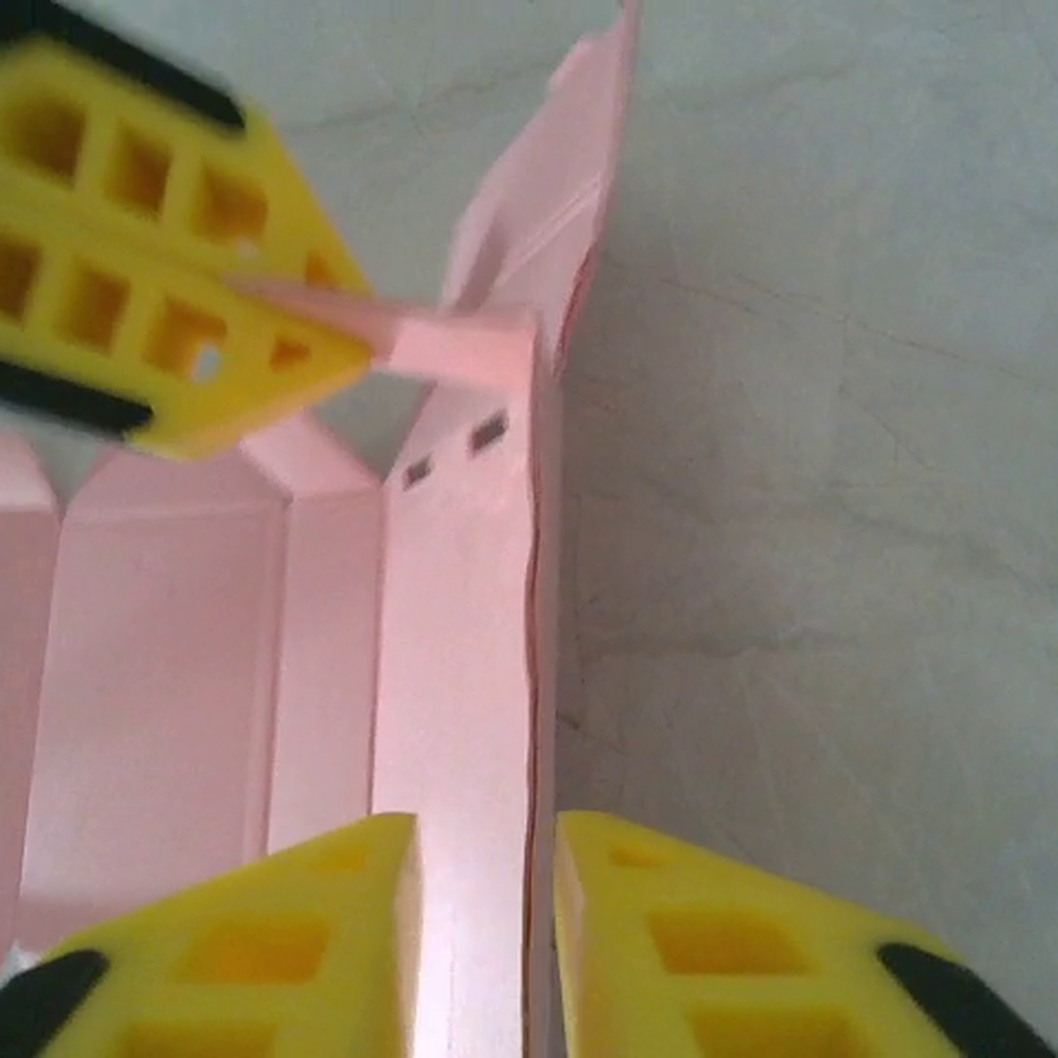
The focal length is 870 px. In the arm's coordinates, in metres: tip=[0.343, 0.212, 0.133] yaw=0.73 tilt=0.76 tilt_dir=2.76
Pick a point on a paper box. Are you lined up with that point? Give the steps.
Paper box: pixel (177, 662)
Where the gripper would land if it went straight down: (688, 780)
Gap right in the image ≈ -0.159 m
Gap up in the image ≈ 0.032 m
Image right, in the arm's axes = (cos(yaw), sin(yaw)) = (cos(0.73), sin(0.73)) = (0.745, 0.667)
Image up, in the arm's axes = (-sin(yaw), cos(yaw)) = (-0.667, 0.745)
Move = gap right · image right + gap up · image up = -0.159 · (0.745, 0.667) + 0.032 · (-0.667, 0.745) = (-0.140, -0.082) m
Target = tip + move = (0.343, 0.212) + (-0.140, -0.082) = (0.203, 0.130) m
Length of the move = √((-0.140)² + (-0.082)²) = 0.162 m
Lined up (within 0.02 m)? 0.162 ≥ 0.02, so no
